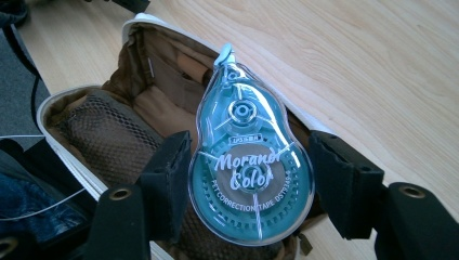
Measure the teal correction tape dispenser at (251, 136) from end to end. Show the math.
True size ≈ 6.2 cm
Opposite edges: (251, 73), (251, 245)
Apparent size = 245 − 73 = 172 px
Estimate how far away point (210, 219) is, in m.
0.078
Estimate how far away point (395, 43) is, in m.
0.288
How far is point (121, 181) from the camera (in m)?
0.170
